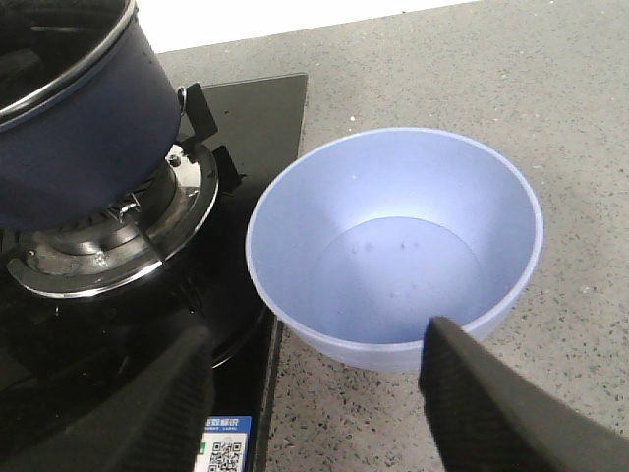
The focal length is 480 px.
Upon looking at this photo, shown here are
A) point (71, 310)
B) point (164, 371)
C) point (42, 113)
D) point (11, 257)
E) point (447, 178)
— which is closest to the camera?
point (164, 371)

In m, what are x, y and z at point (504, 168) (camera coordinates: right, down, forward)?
(0.101, -0.031, 0.261)

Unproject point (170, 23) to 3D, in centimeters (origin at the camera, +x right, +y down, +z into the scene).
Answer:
(-17.1, -23.5, 56.2)

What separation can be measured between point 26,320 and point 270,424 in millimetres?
199

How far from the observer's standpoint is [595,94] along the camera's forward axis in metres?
0.393

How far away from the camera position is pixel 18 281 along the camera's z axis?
0.363 metres

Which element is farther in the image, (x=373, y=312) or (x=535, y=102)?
(x=535, y=102)

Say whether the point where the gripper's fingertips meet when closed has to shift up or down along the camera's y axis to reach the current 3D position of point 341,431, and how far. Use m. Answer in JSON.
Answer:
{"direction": "down", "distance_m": 0.076}

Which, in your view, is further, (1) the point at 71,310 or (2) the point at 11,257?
(2) the point at 11,257

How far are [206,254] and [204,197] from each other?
55mm

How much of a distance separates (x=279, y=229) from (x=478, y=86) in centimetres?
25.3

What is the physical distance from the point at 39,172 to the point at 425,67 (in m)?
0.347

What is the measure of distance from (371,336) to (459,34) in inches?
13.92

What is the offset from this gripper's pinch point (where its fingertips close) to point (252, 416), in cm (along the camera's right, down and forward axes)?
(-3.7, 7.2, 14.7)

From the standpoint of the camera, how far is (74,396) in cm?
29.1

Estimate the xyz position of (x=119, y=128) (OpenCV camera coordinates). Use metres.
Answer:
(-0.119, -0.058, 0.289)

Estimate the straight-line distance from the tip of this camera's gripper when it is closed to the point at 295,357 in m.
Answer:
0.178

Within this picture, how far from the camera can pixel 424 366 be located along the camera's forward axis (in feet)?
0.372

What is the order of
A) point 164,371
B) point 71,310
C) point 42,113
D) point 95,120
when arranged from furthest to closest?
point 71,310, point 95,120, point 42,113, point 164,371

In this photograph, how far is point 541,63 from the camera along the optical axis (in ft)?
1.424

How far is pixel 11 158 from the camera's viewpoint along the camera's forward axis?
0.264 m

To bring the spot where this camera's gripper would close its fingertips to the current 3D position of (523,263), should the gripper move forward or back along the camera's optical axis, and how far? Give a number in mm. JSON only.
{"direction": "forward", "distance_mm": 110}

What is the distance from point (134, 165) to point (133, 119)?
2.9 cm

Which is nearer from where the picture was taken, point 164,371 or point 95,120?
point 164,371

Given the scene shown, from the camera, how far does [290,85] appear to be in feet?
1.585

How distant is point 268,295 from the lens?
0.235m

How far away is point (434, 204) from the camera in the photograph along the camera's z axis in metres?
0.317
